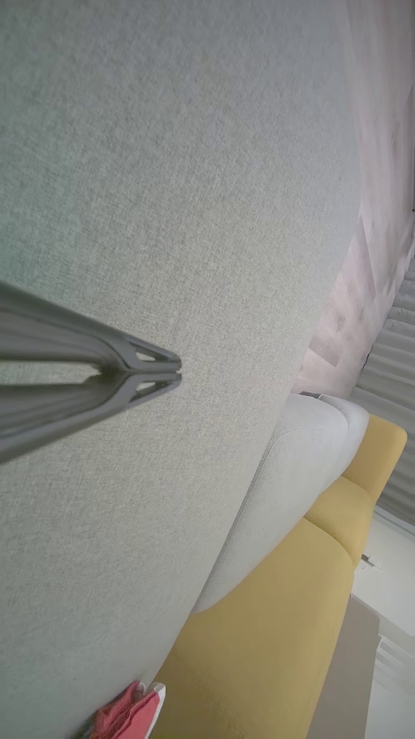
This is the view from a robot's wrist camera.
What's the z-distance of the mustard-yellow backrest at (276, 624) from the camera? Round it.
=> The camera sees the mustard-yellow backrest at (276, 624) at a depth of 82cm.
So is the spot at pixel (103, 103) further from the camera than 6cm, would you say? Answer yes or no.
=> yes
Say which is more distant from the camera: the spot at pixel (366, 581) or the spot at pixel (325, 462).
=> Seen from the camera, of the spot at pixel (366, 581) and the spot at pixel (325, 462) the further one is the spot at pixel (366, 581).
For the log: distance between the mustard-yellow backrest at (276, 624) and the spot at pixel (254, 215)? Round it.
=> The mustard-yellow backrest at (276, 624) and the spot at pixel (254, 215) are 109cm apart.
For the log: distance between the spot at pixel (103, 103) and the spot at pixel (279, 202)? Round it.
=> The distance of the spot at pixel (103, 103) from the spot at pixel (279, 202) is about 15cm.
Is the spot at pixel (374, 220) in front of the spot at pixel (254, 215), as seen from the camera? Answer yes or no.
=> no
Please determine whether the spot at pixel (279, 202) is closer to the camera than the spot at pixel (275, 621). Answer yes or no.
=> yes
